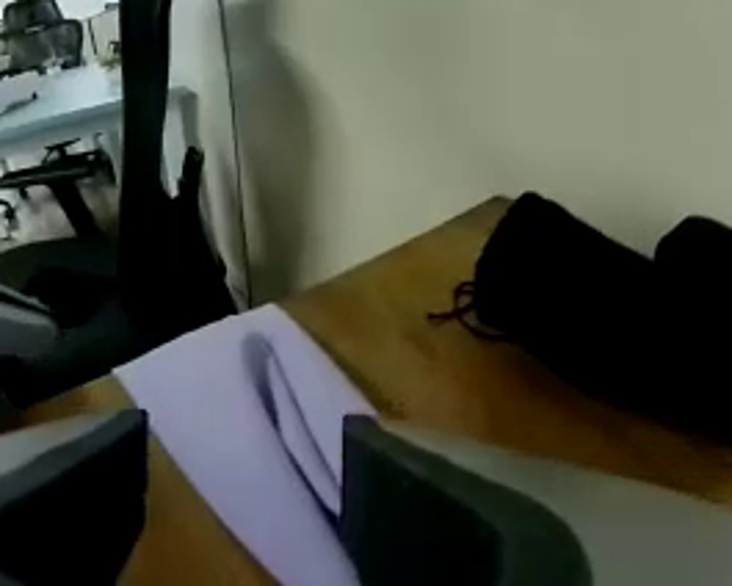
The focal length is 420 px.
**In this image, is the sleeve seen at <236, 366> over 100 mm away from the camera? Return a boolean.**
True

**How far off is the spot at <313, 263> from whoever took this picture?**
739 mm.

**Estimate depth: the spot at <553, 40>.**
310 mm.

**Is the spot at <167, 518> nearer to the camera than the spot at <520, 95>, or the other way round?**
The spot at <167, 518>.

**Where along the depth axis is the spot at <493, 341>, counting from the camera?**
264 mm.

